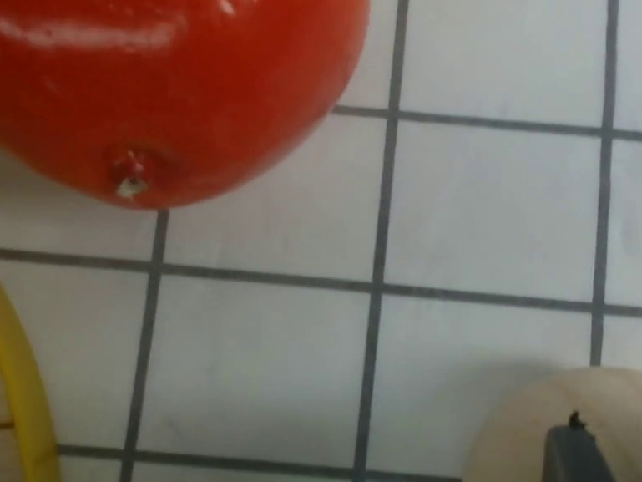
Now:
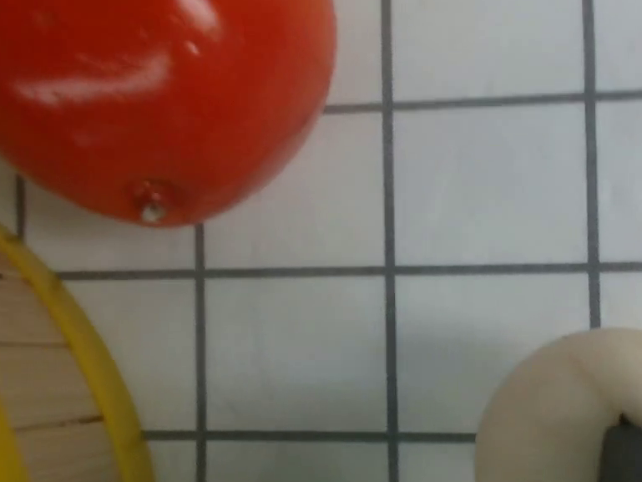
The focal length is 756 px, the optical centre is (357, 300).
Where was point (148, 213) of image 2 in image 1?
[125, 187]
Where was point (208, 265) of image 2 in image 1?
[167, 259]
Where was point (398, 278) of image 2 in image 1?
[385, 297]
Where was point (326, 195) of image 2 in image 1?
[308, 196]
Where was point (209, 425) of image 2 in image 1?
[141, 444]
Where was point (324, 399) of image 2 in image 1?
[283, 426]
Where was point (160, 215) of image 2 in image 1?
[139, 190]
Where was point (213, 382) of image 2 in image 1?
[155, 395]
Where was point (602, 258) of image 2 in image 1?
[607, 299]
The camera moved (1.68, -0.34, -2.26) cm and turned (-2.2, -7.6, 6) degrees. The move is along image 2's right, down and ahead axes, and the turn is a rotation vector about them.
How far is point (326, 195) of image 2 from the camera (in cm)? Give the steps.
Match in image 1: (308, 196)
Lens distortion: small
Corrected for the turn = (308, 196) rotated by (2.2, 7.6, -6) degrees = (396, 167)
Disparity in x = 396 - 326 = 70 px
Pixels from centre = 396 - 357 = 39 px
Depth = (focal length * move right - pixels from centre * move ahead) / disparity = (756 * 1.68 - 39 * (-2.26)) / 70 = (1270.08 - (-88.14)) / 70 = 1358.22 / 70 = 19.4 cm
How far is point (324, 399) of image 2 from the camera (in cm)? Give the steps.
Match in image 1: (283, 426)
Lens distortion: small
Corrected for the turn = (283, 426) rotated by (2.2, 7.6, -6) degrees = (395, 398)
Disparity in x = 395 - 324 = 71 px
Pixels from centre = 395 - 357 = 38 px
Depth = (focal length * move right - pixels from centre * move ahead) / disparity = (756 * 1.68 - 38 * (-2.26)) / 71 = (1270.08 - (-85.88)) / 71 = 1355.96 / 71 = 19.1 cm
